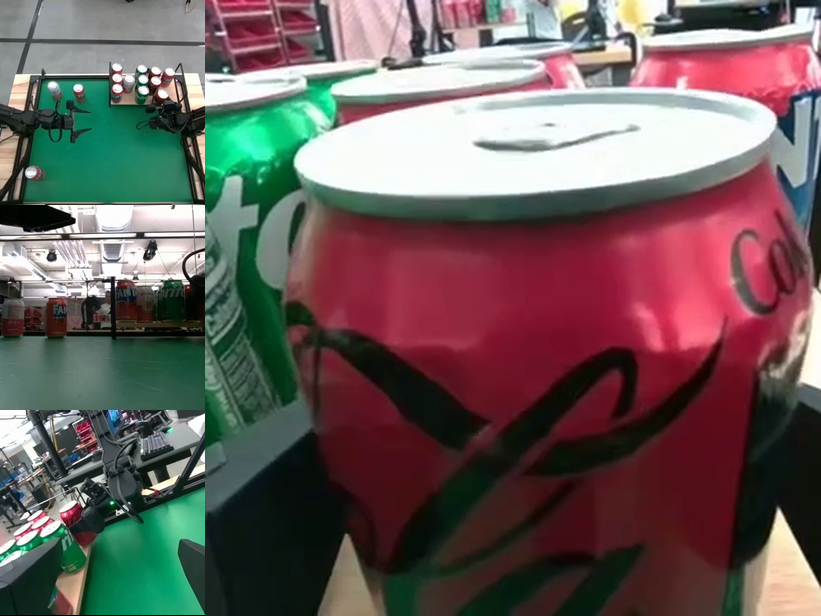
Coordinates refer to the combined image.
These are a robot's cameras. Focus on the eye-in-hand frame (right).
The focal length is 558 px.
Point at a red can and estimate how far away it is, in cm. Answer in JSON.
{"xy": [541, 308], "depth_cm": 5.4}
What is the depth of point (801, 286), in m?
0.07
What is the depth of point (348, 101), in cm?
12.7
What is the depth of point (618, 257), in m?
0.06
